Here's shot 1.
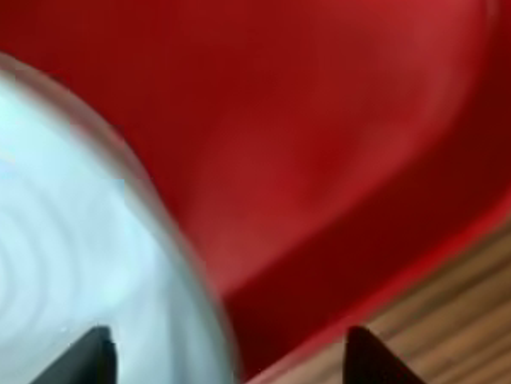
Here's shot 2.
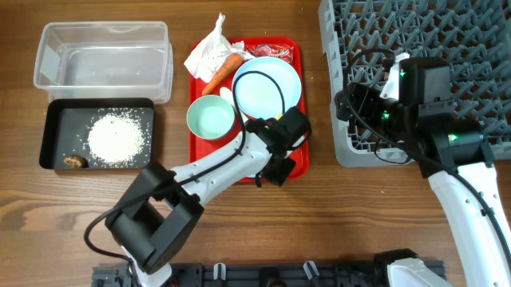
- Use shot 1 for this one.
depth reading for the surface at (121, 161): 10.8 centimeters
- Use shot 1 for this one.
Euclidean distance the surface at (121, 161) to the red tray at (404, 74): 5.9 centimeters
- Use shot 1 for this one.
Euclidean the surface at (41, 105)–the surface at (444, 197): 8.0 centimeters
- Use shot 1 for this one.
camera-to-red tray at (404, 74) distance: 11.1 centimeters
